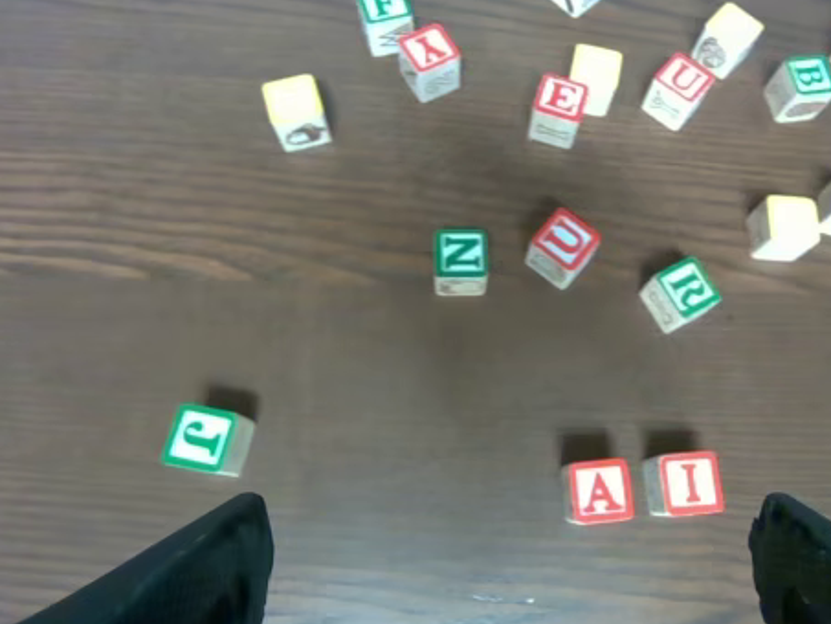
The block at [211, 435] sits 24.6 cm from the gripper's fingertips.
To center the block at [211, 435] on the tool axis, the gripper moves 14.5 cm to the left and 10.9 cm down.
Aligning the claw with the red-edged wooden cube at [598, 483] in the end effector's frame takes 4.7 cm to the right and 13.6 cm down.
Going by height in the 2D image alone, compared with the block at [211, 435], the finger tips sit lower.
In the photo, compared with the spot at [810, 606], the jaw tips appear higher.
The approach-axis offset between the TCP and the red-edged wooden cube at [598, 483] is 16.4 cm.
